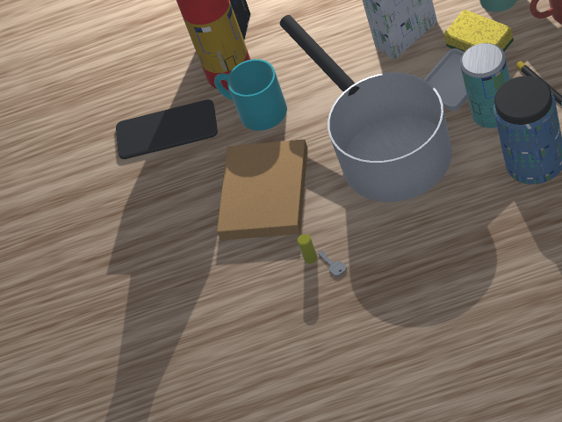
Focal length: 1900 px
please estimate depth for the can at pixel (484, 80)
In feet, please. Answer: 8.9 ft
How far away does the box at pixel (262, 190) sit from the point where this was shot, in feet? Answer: 9.2 ft
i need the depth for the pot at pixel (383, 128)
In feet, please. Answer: 9.4 ft
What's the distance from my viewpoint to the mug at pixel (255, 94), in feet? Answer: 9.4 ft
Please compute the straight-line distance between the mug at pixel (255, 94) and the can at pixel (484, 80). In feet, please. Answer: 1.2 ft
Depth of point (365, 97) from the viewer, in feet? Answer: 9.3 ft
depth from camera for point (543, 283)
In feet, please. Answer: 8.6 ft
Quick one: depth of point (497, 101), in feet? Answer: 8.7 ft
